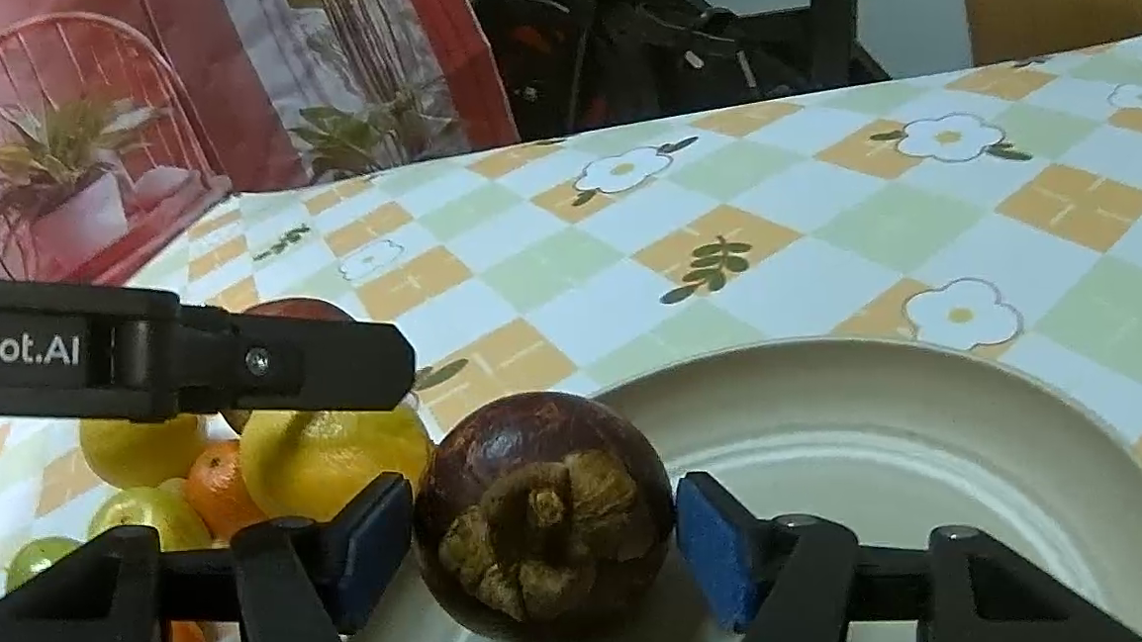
Suppose a toy car drives from the beige plate seen at 893,442 straight to the photo's right side. Does it have to cross the middle of the photo? No
Camera's view: is leftward or rightward the way to push the green fruit seen at 145,504 so it ends up touching the small brownish fruit seen at 546,518? Rightward
After a horizontal flip of the picture, which one should I tell a viewer is the rightmost, the small brownish fruit seen at 546,518 or the green fruit seen at 145,504? The green fruit
Is there more horizontal room between the beige plate seen at 893,442 and the left edge of the photo than between it and the right edge? Yes
